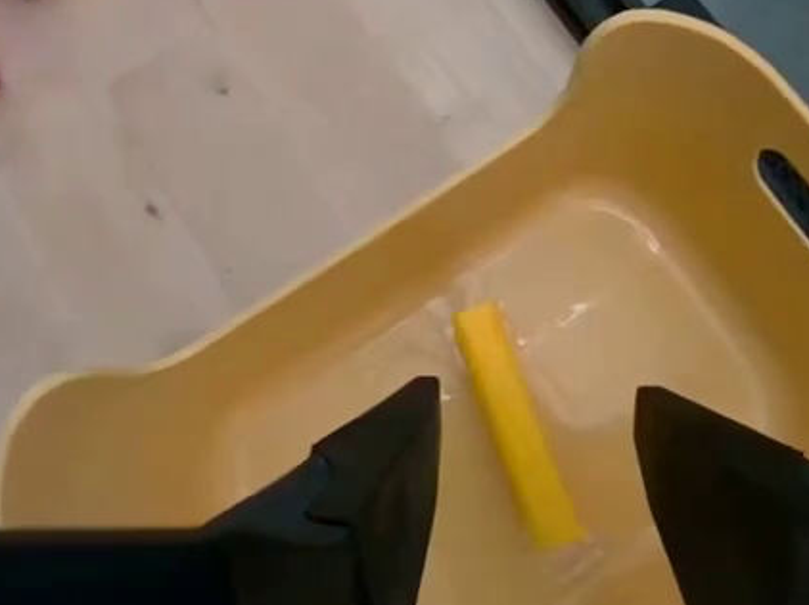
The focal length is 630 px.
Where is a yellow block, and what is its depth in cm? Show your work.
Position in the image: (484, 339)
Edges: (471, 308), (561, 544)
Apparent span = sqrt((561 - 471)**2 + (544 - 308)**2) = 253 px
Actual span ~ 7.5 cm
Distance from the camera = focal length * actual span / apparent span = 630 * 7.5 / 253 = 18.7 cm
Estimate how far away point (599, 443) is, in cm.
20.7
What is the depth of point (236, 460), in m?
0.20
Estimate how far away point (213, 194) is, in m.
0.23
